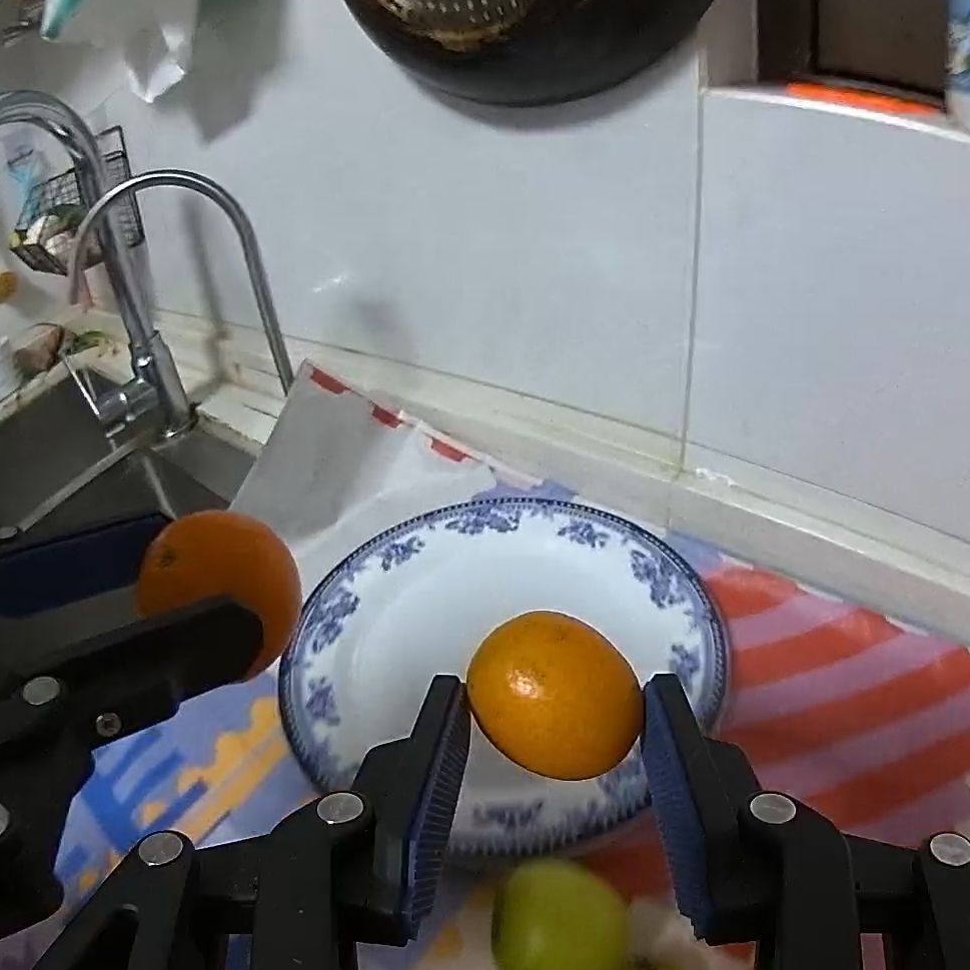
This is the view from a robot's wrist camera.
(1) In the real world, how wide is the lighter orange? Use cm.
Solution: 3.5 cm
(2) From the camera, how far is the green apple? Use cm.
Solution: 16.3 cm
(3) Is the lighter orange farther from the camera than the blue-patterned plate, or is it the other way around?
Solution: the blue-patterned plate
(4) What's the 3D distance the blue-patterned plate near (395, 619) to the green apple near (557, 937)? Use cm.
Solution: 19.4 cm
